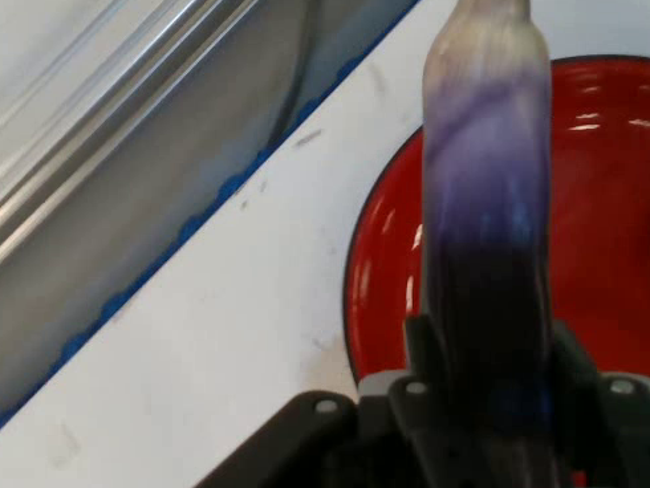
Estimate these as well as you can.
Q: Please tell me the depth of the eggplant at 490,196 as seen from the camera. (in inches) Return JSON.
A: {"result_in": 6.0}
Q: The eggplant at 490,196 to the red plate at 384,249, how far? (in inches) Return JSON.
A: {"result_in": 11.0}
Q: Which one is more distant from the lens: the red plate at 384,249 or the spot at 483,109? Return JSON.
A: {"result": "red plate at 384,249"}
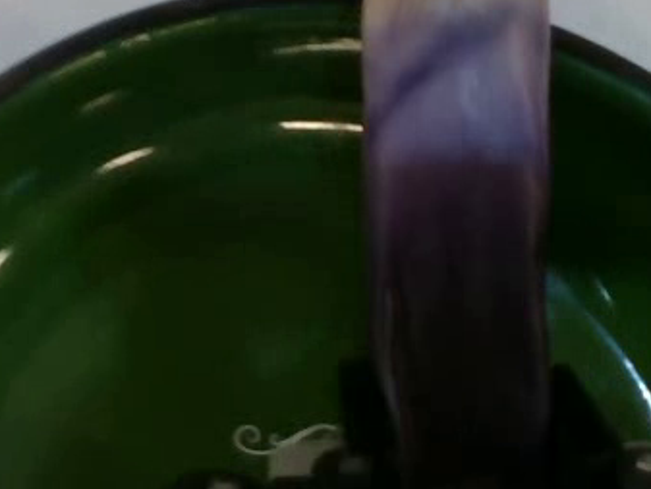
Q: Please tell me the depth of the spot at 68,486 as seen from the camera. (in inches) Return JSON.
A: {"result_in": 9.5}
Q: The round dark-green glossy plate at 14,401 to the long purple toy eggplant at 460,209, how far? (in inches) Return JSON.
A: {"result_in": 4.9}
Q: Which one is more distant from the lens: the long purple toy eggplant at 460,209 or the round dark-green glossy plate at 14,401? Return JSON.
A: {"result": "round dark-green glossy plate"}
